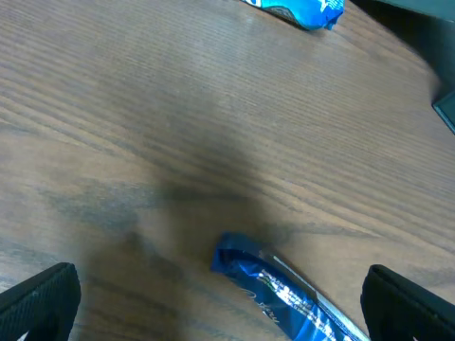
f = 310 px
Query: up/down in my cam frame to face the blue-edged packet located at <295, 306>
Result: down
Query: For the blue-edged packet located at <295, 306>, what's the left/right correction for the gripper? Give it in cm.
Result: right 4.6
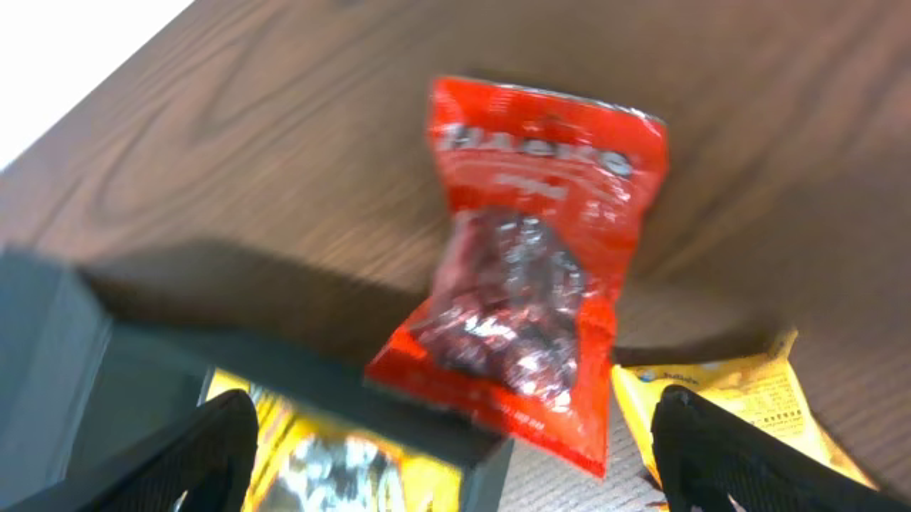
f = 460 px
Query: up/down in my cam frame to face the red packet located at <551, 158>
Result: up
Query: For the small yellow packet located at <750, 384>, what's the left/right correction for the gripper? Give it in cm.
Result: right 11.4
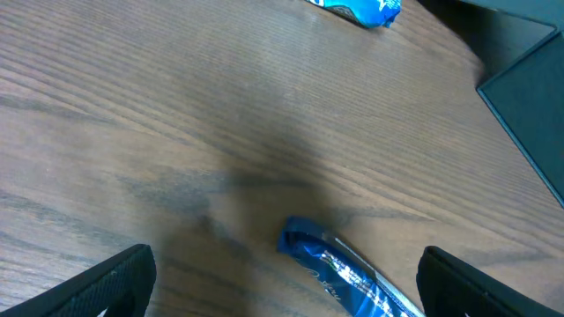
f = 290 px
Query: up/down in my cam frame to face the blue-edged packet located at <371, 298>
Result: down
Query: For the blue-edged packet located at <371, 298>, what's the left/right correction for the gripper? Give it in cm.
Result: right 5.6
